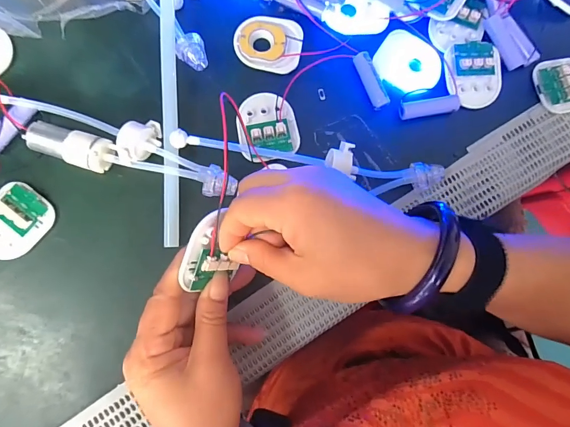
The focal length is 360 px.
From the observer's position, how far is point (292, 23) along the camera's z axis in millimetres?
315

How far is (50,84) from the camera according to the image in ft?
1.03

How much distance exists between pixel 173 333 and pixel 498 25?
1.193 feet

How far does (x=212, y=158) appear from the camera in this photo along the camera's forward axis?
0.30 m

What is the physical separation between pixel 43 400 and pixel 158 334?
5.40 inches

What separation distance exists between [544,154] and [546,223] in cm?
76.0

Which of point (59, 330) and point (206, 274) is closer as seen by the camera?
point (206, 274)

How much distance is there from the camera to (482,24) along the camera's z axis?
321 millimetres

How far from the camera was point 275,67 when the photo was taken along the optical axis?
311 mm

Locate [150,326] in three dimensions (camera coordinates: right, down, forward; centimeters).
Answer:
(-7.9, 6.7, 21.6)

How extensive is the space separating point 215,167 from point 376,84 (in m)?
0.15

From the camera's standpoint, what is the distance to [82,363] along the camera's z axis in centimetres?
28.2

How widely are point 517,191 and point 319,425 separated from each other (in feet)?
0.81

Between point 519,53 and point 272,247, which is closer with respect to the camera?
point 272,247

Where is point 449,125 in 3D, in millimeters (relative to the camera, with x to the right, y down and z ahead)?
(144, -77, 316)

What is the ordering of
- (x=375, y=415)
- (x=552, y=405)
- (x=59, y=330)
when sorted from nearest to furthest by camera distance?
(x=552, y=405) → (x=375, y=415) → (x=59, y=330)

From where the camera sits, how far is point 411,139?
0.31 m

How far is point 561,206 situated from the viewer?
873mm

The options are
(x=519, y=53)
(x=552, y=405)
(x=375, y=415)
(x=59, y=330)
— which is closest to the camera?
(x=552, y=405)

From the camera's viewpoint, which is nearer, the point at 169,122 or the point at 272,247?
the point at 272,247

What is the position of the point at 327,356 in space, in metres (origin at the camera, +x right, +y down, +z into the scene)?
(0.045, 0.152, 0.389)

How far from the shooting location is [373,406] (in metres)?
0.23

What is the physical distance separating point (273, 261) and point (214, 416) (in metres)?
0.10
